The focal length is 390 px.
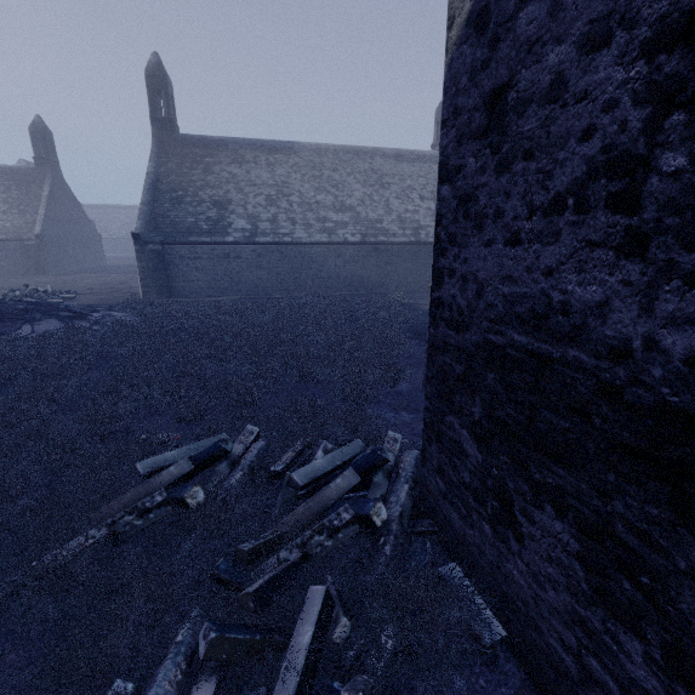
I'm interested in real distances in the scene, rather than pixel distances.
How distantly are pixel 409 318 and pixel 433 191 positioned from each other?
15051 mm

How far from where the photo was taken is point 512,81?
249 cm

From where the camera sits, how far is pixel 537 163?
2298 millimetres

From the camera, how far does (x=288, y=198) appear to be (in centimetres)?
2335

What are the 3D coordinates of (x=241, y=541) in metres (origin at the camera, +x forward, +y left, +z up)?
(3.68, 1.00, -1.86)

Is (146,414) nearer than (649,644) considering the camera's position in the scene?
No

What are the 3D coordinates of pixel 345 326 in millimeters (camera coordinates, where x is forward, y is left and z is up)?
(13232, 60, 677)

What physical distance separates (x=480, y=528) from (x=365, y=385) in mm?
5085

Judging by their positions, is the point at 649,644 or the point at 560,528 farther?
the point at 560,528

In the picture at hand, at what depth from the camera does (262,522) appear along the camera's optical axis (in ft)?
12.7

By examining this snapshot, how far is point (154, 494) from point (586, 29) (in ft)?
15.8

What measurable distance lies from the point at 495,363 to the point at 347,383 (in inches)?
199

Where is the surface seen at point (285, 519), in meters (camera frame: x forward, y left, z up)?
(3.78, 0.60, -1.70)

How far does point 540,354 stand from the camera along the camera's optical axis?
7.72ft

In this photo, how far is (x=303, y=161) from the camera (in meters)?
25.5

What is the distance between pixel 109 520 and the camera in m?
3.77

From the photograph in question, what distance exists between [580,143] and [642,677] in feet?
8.90

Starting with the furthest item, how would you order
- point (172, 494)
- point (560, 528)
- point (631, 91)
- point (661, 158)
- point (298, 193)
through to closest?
point (298, 193) > point (172, 494) > point (560, 528) > point (631, 91) > point (661, 158)

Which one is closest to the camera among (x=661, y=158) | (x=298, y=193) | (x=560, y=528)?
(x=661, y=158)

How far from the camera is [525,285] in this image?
245 cm

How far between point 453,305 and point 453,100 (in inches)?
65.0

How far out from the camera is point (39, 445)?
5.48 metres
